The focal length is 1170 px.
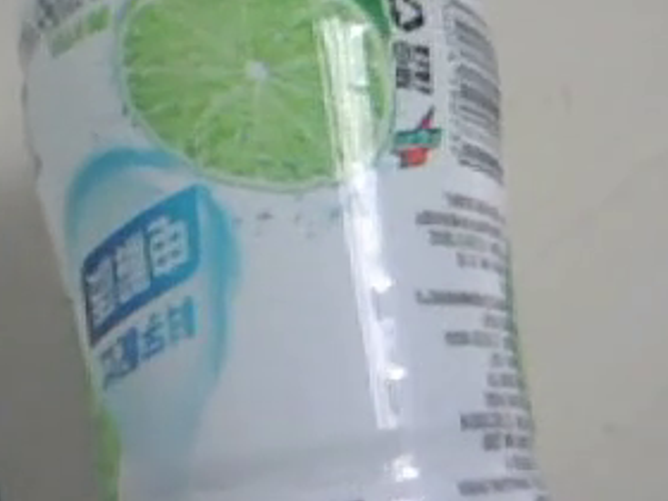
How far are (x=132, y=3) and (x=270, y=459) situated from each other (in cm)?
6.3

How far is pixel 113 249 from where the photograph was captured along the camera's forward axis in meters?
0.15

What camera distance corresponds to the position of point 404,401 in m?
0.13

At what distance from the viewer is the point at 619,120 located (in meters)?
0.21

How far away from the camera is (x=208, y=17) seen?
0.15 m

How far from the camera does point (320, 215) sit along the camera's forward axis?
141 mm

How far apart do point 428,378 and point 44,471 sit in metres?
0.10

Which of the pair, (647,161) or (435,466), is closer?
(435,466)

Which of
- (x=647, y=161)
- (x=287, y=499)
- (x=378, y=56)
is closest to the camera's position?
(x=287, y=499)

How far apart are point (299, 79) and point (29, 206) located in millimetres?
100

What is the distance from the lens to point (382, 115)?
0.486ft

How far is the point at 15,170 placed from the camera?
0.23 m

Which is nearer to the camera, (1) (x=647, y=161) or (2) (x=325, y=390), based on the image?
(2) (x=325, y=390)

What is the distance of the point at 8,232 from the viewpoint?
9.05 inches

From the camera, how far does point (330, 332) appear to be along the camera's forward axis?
0.445 feet

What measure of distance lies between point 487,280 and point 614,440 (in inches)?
2.25

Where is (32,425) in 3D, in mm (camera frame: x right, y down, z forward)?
(-55, 32, 218)

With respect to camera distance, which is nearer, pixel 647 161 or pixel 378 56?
pixel 378 56

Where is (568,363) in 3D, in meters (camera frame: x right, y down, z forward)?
(0.040, 0.019, 0.197)

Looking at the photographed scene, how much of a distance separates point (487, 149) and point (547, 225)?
4.8 cm

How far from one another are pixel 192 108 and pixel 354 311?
33 mm

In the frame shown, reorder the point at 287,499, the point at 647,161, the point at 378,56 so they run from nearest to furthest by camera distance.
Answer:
the point at 287,499, the point at 378,56, the point at 647,161

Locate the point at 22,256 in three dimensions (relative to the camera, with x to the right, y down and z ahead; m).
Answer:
(-0.059, 0.001, 0.228)
